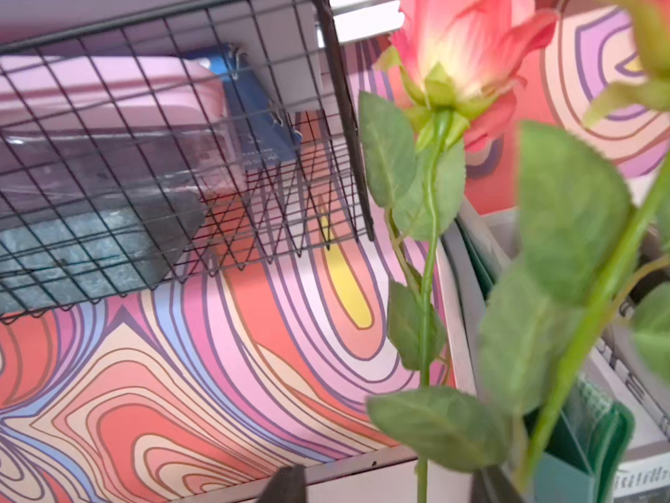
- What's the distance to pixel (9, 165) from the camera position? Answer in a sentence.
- The z-distance from the camera to pixel (9, 165) is 0.164 metres.
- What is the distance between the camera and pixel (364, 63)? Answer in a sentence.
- From where the picture was taken, pixel (364, 63) is about 0.309 metres away.
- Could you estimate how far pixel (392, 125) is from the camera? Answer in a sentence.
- The distance from the camera to pixel (392, 125) is 0.178 metres.
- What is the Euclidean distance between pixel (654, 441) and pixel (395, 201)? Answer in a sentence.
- Going straight from pixel (654, 441) to pixel (395, 201) covers 0.165 metres.
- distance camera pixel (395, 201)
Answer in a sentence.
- The camera is separated from pixel (395, 201) by 0.180 metres.
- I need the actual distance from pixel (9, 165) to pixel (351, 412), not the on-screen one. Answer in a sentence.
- The straight-line distance between pixel (9, 165) and pixel (351, 412) is 0.415 metres.
